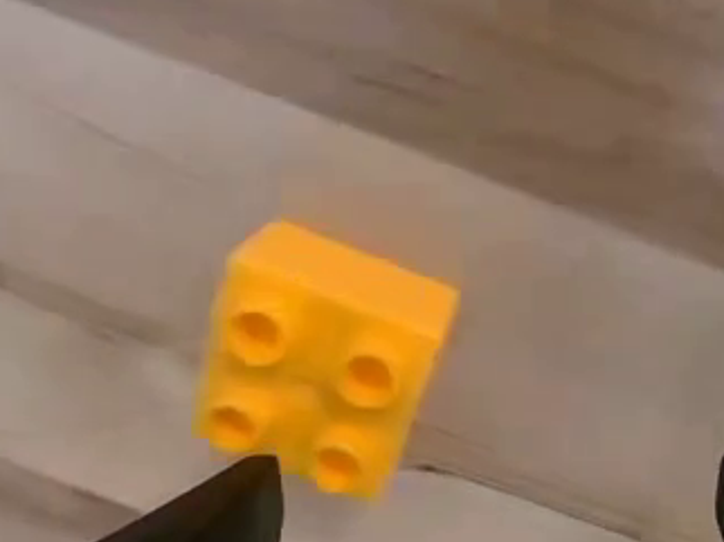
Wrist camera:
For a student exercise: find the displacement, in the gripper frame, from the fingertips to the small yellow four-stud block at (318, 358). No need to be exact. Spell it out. Left three centimetres; up two centimetres; back zero centimetres.
